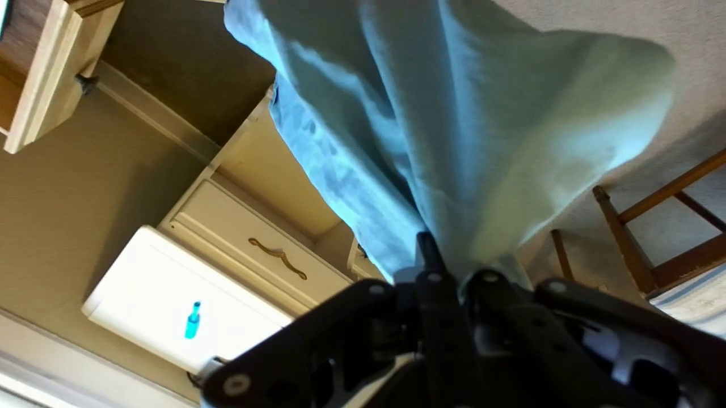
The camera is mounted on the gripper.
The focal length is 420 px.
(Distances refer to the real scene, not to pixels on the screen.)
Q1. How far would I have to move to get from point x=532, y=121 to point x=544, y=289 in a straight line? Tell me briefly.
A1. roughly 53 millimeters

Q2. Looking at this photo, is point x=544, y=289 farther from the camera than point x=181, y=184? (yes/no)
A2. No.

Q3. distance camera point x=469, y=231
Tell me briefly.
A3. The depth is 131 millimeters.

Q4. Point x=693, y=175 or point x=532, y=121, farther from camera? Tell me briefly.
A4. Point x=693, y=175 is more distant.

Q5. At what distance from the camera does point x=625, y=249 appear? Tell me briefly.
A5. 1051 millimeters, roughly.

